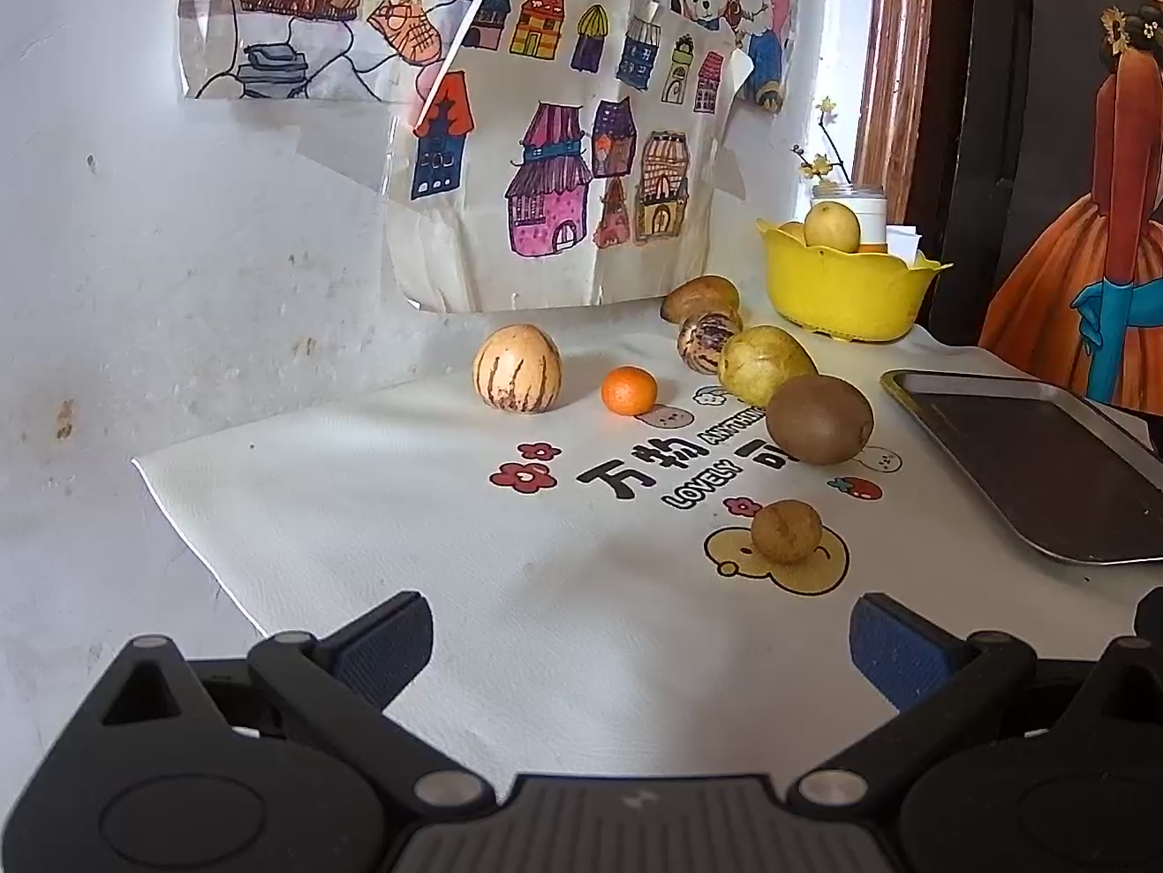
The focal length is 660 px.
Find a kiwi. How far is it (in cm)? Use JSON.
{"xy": [819, 419], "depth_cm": 34.8}
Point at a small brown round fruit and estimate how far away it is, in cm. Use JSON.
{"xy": [789, 527], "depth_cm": 26.3}
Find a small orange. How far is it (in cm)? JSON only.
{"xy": [627, 390], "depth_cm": 38.9}
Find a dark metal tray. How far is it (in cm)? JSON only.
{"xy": [1064, 474], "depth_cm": 39.1}
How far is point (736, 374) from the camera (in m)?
0.42
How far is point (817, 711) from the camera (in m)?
0.19
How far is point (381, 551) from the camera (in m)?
0.24
